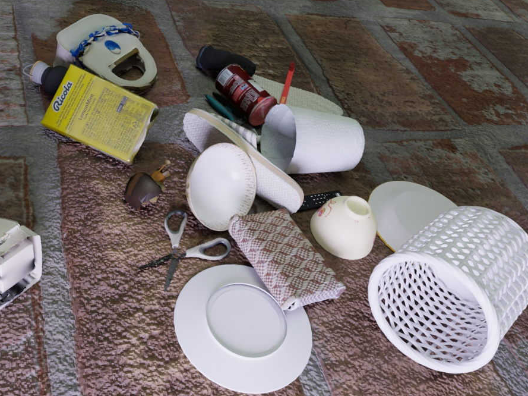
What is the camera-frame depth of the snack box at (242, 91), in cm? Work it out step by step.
Edges: (219, 71), (267, 115)
Physical size across the view: about 13.1 cm
Size in the image = sqrt((267 - 219)^2 + (115 - 71)^2) = 65 px
Focal length: about 540 px
Depth = focal length * physical size / size in the image = 540 * 13.1 / 65 = 108.8 cm
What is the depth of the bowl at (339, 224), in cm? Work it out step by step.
Edges: (310, 228), (377, 228)
Physical size across the view: about 11.7 cm
Size in the image = 377 - 310 = 67 px
Depth = focal length * physical size / size in the image = 540 * 11.7 / 67 = 94.3 cm
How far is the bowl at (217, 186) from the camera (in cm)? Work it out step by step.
Edges: (220, 143), (220, 231)
Physical size across the view: about 14.8 cm
Size in the image = 231 - 143 = 88 px
Depth = focal length * physical size / size in the image = 540 * 14.8 / 88 = 90.8 cm
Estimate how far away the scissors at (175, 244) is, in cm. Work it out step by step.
Edges: (179, 210), (140, 270)
Physical size across the view: about 11.3 cm
Size in the image = sqrt((179 - 140)^2 + (270 - 210)^2) = 72 px
Depth = focal length * physical size / size in the image = 540 * 11.3 / 72 = 84.8 cm
